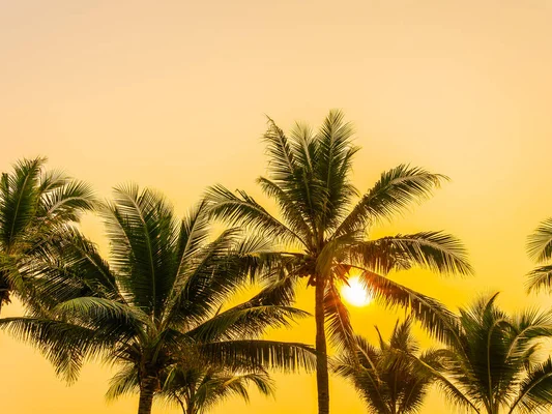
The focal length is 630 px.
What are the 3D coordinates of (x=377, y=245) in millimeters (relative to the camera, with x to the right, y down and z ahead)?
(2941, 1125, 18185)

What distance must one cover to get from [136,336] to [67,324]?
1.87m

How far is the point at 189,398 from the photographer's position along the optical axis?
28.1m

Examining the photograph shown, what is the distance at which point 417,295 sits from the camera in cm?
1801

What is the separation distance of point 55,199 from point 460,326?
13.2 metres

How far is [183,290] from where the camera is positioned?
1719 cm

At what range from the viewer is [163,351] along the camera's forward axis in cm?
1688

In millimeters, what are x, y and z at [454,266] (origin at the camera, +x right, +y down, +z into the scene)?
(5099, 1705, 17964)

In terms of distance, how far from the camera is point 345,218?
62.4ft

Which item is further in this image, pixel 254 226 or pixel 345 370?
pixel 345 370

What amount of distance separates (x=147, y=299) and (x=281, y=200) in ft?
16.0

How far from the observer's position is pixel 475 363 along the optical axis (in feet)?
60.8

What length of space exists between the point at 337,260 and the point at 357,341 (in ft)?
32.4

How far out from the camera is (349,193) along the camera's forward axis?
19436 millimetres

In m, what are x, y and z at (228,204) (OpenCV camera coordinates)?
(-1.42, -0.08, 18.72)

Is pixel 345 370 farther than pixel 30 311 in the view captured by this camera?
Yes

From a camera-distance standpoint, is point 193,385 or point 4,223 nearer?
point 4,223

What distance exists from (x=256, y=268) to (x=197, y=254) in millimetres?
1832

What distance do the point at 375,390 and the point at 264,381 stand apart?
491 cm

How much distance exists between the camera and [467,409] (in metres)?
19.2

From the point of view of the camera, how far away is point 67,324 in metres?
16.3
